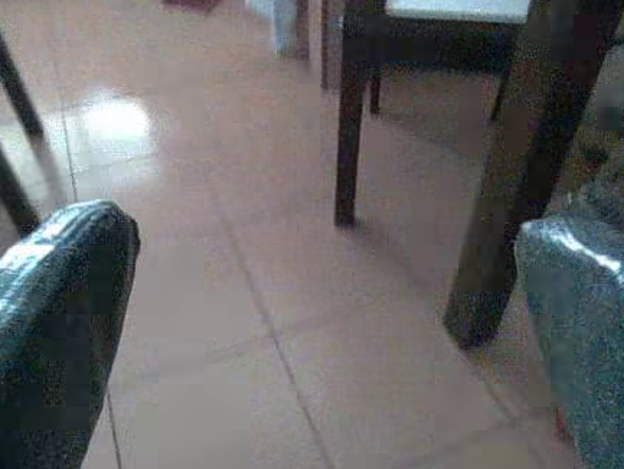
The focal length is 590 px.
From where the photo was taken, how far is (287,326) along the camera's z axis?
958mm

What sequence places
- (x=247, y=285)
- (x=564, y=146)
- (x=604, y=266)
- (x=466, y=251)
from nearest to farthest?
(x=604, y=266)
(x=564, y=146)
(x=466, y=251)
(x=247, y=285)

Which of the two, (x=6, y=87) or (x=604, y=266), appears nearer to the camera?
(x=604, y=266)

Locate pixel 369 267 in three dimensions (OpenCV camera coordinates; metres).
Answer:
(0.102, 0.058, 1.041)

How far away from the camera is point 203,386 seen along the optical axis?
88.9 cm

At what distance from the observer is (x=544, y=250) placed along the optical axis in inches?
3.68

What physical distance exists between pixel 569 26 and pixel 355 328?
22.45 inches

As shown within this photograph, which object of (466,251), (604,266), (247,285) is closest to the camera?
(604,266)

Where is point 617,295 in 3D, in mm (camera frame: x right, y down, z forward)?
(38, 8, 74)

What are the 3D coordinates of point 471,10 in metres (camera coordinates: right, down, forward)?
(0.230, -0.322, 0.832)

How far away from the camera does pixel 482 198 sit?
2.440 ft

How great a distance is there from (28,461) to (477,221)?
0.751 m

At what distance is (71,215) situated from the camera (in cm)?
9.0

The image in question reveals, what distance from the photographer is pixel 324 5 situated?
4.211ft

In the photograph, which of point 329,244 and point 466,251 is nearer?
point 466,251

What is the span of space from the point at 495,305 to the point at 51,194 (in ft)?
2.948

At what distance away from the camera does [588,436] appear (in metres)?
0.082

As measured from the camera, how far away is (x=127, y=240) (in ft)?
0.318

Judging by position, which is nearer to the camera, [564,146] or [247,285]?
[564,146]

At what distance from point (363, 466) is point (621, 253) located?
0.796 metres

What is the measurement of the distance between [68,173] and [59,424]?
1279 millimetres

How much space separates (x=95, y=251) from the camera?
0.271ft
